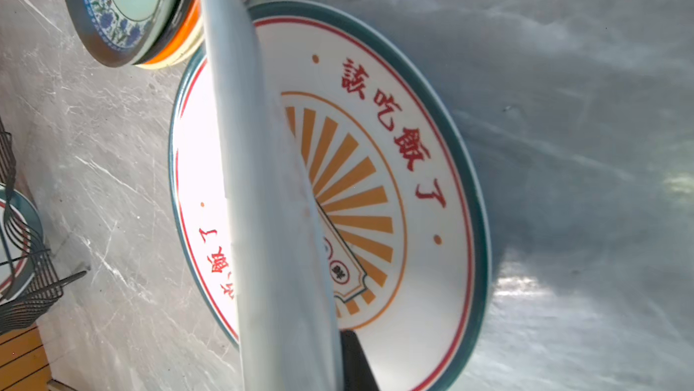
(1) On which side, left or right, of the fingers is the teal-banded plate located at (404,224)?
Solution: Looks like right.
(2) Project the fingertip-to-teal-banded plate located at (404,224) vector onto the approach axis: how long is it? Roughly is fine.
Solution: 4 centimetres from the fingertips.
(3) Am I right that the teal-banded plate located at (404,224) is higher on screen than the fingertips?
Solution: Yes.
